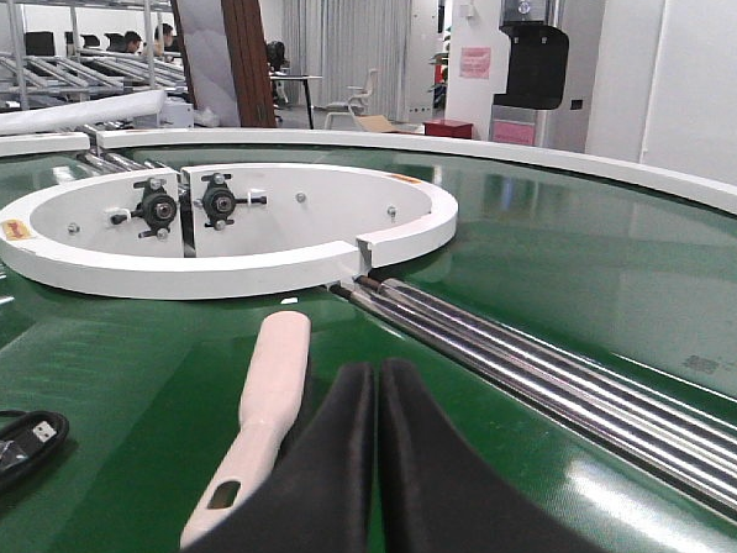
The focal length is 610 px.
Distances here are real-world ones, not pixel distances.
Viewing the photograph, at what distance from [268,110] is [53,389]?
177.4 centimetres

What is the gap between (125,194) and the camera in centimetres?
101.9

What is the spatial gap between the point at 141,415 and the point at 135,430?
0.018 metres

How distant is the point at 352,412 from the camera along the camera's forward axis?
0.095m

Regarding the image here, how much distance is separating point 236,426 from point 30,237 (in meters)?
0.419

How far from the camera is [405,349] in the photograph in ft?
1.819

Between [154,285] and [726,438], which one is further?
[154,285]

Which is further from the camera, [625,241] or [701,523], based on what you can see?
[625,241]

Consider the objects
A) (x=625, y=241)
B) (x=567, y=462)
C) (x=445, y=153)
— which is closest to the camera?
(x=567, y=462)

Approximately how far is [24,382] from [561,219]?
804 mm

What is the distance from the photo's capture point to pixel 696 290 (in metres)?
0.710

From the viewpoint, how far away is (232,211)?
115.2 cm

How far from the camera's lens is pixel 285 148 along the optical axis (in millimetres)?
1645

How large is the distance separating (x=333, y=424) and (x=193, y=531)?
16.2cm

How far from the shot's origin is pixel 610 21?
342.7cm

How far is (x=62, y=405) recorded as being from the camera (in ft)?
1.513

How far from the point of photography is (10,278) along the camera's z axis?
68.5 cm

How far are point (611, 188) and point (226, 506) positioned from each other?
1170 mm

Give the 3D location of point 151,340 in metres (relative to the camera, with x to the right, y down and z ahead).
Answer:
(-0.196, 0.057, 0.556)

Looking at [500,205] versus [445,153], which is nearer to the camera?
[500,205]

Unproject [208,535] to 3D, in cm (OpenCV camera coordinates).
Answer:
(-1.7, 2.7, 6.6)

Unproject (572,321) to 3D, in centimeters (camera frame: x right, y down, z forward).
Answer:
(20.7, 4.5, 62.1)

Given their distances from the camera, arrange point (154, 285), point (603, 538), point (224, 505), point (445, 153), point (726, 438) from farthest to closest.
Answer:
point (445, 153) > point (154, 285) > point (726, 438) > point (603, 538) > point (224, 505)
